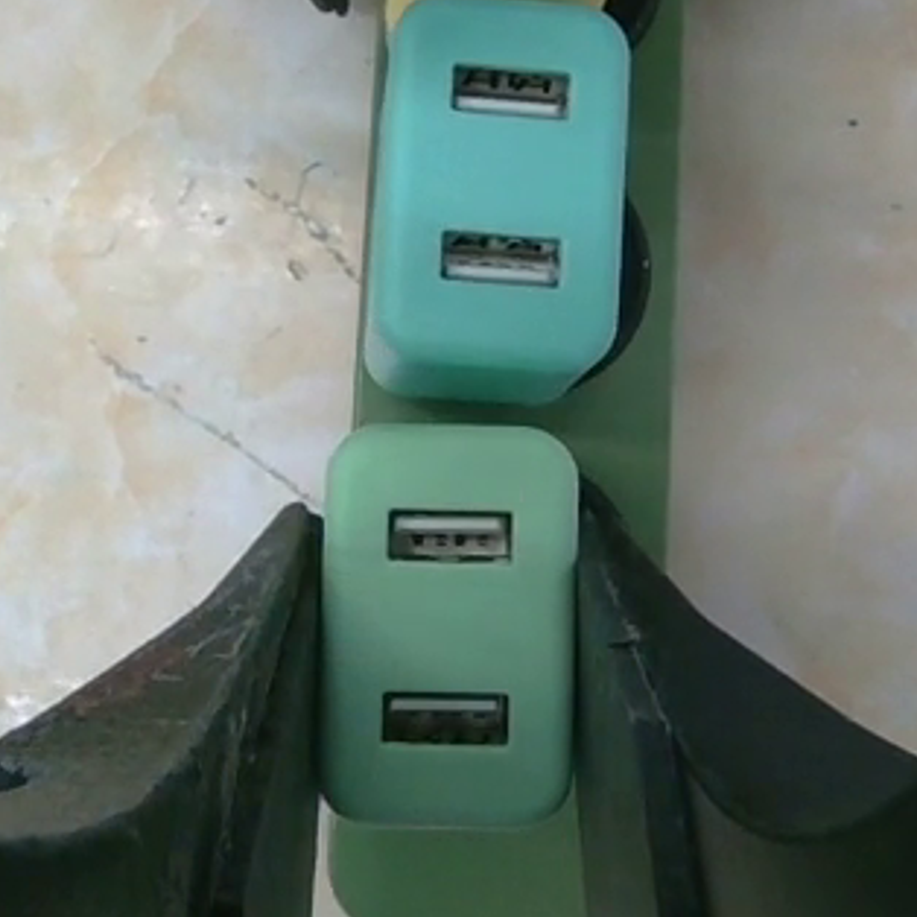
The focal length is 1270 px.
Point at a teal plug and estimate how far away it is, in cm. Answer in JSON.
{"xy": [509, 71], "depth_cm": 12.6}
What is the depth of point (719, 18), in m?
0.223
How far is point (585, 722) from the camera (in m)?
0.086
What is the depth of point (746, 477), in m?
0.220
